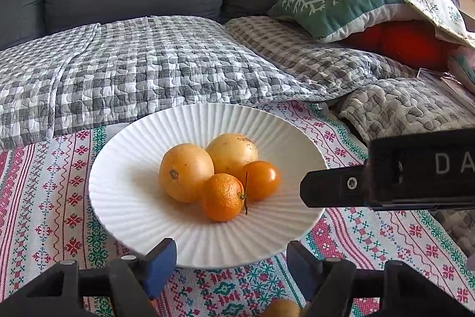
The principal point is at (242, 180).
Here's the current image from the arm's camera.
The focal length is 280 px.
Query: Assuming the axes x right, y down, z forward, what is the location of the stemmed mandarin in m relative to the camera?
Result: (-0.007, 0.014, 0.218)
